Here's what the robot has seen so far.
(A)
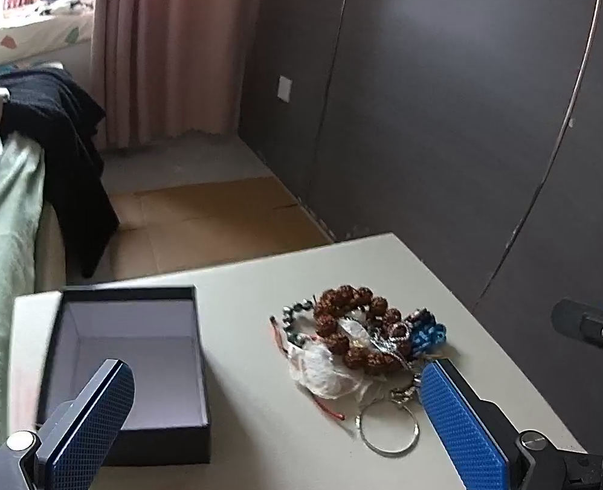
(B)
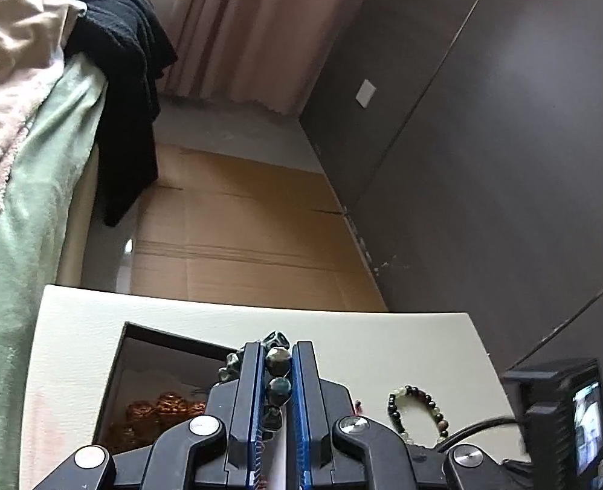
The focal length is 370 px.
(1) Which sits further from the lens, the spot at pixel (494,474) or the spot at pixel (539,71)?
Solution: The spot at pixel (539,71)
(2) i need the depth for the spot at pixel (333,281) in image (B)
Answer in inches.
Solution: 40.8 inches
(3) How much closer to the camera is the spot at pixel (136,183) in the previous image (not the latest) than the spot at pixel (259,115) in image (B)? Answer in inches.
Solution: 11.8 inches
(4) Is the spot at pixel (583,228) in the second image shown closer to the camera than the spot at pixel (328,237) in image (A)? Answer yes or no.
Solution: Yes
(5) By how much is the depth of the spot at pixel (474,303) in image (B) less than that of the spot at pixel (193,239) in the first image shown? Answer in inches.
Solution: 12.4 inches
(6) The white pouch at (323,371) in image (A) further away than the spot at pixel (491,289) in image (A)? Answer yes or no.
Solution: No
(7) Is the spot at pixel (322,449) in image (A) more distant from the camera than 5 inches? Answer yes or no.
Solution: Yes
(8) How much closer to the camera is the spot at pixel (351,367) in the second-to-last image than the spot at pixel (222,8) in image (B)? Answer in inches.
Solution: 35.1 inches
